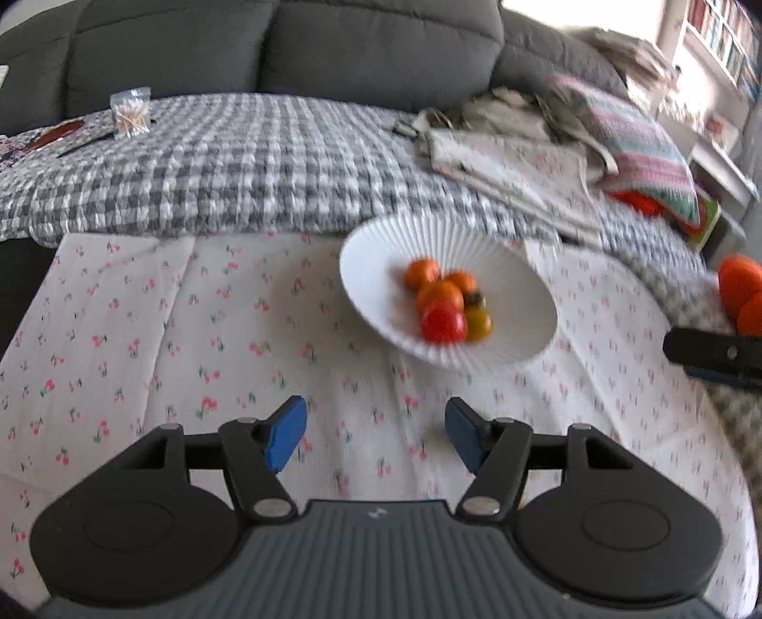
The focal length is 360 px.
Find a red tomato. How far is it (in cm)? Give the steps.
Location: (443, 323)
Opposite edges: (438, 344), (451, 303)
Size in pixels = √((451 - 438)² + (344 - 303)²) = 43 px
Actual size ≈ 3.2 cm
Distance from the camera = focal length × actual size / size in pixels = 360 × 3.2 / 43 = 26.8 cm
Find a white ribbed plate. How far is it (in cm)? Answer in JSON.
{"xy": [376, 254], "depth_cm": 34.3}
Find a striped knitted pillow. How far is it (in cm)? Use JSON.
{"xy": [655, 170], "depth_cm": 51.1}
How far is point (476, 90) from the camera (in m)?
0.730
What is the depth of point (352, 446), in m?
0.230
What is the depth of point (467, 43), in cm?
66.6
